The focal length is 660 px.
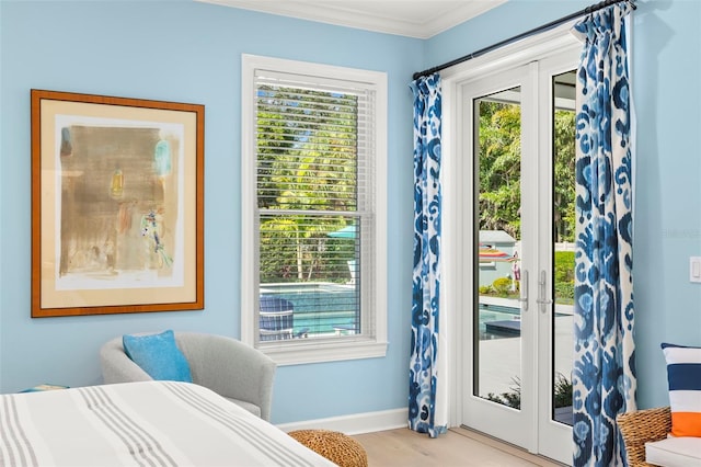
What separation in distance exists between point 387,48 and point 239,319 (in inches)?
84.5

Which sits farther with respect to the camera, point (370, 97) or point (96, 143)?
point (370, 97)

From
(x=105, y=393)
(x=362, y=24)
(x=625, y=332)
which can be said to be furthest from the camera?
(x=362, y=24)

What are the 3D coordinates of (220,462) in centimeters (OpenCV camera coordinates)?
(-28, 49, 141)

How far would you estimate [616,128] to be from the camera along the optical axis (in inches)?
124

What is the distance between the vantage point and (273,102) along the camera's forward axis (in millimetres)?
4320

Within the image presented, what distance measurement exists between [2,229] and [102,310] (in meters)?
0.68

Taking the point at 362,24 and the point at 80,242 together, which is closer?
the point at 80,242

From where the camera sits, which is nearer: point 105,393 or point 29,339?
point 105,393

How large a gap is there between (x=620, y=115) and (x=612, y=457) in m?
1.62

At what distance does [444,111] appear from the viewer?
4578 mm

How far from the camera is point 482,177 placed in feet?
14.6

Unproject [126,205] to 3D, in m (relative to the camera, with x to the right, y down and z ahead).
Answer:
(-1.30, -0.16, 3.84)

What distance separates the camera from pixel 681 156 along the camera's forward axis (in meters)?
2.98

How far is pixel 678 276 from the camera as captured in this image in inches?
117

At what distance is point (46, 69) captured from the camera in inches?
143

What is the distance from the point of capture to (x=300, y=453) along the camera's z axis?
58.8 inches

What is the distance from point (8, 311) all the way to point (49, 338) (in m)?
0.26

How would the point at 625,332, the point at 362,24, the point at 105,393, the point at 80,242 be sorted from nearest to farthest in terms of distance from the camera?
the point at 105,393
the point at 625,332
the point at 80,242
the point at 362,24

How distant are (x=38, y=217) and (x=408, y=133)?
249 centimetres

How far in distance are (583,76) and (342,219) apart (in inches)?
74.4

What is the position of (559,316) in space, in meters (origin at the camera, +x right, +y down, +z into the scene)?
(1.22, 0.48, 3.85)

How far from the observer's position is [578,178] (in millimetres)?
3332
